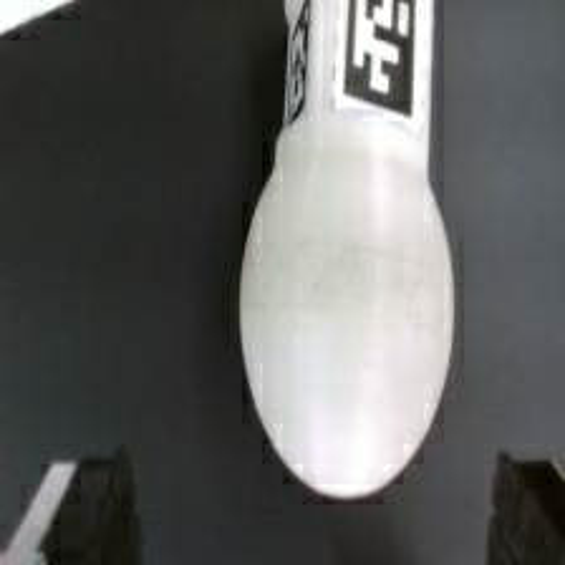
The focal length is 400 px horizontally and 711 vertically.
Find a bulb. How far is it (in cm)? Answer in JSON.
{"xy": [346, 298], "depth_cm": 9.1}
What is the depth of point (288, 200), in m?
0.100
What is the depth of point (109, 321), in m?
0.148
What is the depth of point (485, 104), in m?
0.150
